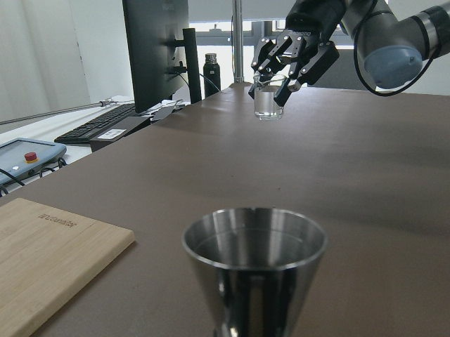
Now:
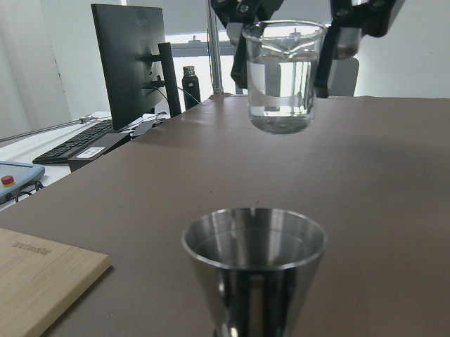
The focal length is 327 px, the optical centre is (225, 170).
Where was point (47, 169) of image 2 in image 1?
[68, 148]
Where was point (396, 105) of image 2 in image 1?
[421, 102]
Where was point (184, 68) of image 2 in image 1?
[206, 55]
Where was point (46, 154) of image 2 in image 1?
[67, 134]
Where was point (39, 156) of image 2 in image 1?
[61, 136]
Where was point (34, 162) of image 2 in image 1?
[55, 141]
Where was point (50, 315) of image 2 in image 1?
[77, 283]
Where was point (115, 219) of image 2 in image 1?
[138, 197]
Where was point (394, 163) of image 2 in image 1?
[418, 159]
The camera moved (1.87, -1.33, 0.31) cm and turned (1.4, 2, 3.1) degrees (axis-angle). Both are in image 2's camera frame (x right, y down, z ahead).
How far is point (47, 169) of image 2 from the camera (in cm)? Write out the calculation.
In image 1: (68, 148)
Lens distortion: small
Without the rotation = (68, 148) rotated by (-1.4, -2, -3.1) degrees = (53, 165)
Parallax in x = 53 - 47 = 6 px, too small to triangulate
Depth: about 101.1 cm
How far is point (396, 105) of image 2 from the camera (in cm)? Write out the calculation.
In image 1: (421, 102)
Lens distortion: small
Without the rotation = (421, 102) rotated by (-1.4, -2, -3.1) degrees = (401, 102)
Parallax in x = 401 - 396 = 5 px, too small to triangulate
Depth: about 103.8 cm
